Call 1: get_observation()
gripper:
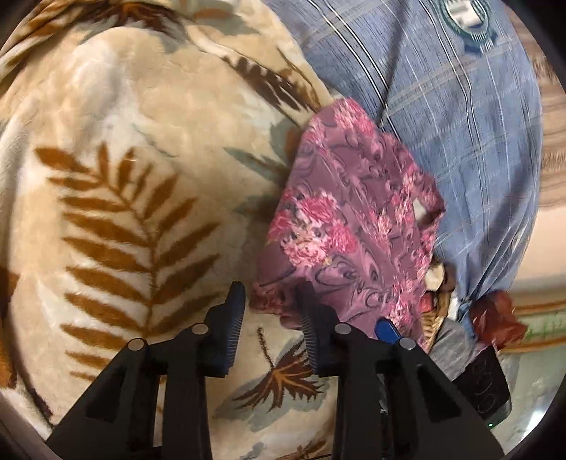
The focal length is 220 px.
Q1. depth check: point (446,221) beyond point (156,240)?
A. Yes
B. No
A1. A

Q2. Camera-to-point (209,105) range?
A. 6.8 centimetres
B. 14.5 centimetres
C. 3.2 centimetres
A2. B

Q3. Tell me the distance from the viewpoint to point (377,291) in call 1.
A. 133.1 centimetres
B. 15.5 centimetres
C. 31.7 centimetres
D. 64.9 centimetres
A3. B

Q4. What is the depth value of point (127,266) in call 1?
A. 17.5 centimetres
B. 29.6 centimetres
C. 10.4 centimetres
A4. C

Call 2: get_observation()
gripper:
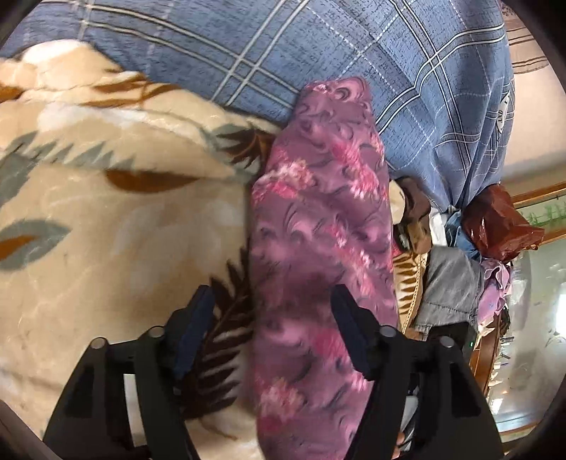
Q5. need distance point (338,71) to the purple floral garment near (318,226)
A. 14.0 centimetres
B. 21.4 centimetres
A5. A

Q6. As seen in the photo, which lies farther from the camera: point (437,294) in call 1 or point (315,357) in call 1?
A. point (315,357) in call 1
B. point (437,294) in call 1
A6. B

